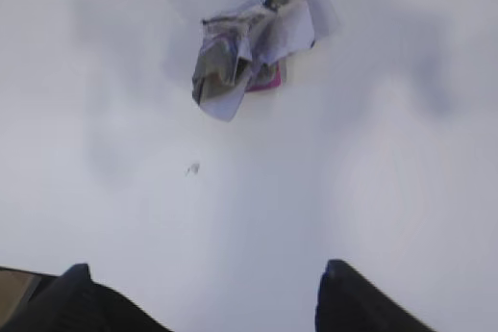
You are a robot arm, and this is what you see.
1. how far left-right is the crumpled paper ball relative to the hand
1.8 centimetres right
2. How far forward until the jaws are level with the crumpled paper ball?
about 8.5 centimetres
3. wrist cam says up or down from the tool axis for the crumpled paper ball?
up
